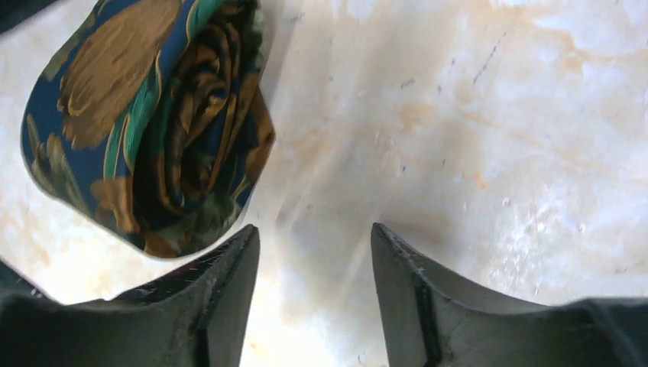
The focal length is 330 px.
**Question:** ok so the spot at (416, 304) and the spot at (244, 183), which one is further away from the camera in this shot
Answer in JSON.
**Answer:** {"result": "spot at (244, 183)"}

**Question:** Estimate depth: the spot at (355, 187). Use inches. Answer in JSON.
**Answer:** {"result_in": 6.0}

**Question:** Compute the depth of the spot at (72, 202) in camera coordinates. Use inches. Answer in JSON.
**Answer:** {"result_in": 5.0}

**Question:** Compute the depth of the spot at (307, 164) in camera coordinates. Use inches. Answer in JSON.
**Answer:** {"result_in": 6.3}

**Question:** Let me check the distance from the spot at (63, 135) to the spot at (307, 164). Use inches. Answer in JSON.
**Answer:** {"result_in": 3.8}

